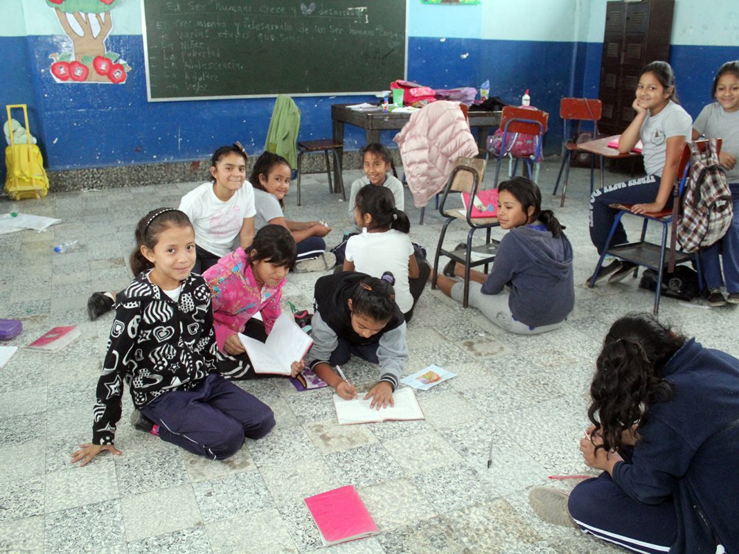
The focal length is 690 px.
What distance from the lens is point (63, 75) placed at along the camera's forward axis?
6004 mm

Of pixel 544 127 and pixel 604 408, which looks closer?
pixel 604 408

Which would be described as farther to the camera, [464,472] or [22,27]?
[22,27]

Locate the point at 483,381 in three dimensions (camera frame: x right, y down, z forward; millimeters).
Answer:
(485, 445, 2901)

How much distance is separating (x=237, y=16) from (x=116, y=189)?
1.96m

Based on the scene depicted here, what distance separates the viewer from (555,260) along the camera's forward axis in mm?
3163

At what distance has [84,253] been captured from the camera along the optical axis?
4.59 meters

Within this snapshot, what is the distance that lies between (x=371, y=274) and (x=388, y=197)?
0.36 m

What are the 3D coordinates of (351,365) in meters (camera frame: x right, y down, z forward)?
(-0.08, 0.39, 3.04)

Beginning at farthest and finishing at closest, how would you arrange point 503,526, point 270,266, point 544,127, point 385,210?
point 544,127
point 385,210
point 270,266
point 503,526

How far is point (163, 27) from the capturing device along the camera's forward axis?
20.2 feet

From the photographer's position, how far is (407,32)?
7.08 m

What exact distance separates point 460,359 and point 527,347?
360 mm

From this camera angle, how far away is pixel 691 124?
3680mm

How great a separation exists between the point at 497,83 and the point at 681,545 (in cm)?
672

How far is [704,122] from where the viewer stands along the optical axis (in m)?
4.06

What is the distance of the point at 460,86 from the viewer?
296 inches

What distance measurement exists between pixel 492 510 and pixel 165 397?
1.13m

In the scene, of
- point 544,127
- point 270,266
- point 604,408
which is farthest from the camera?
point 544,127

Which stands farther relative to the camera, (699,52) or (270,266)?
(699,52)

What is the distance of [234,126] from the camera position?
22.1ft

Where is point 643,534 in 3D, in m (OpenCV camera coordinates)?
(0.71, 0.67, 1.78)

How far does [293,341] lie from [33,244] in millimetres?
2942
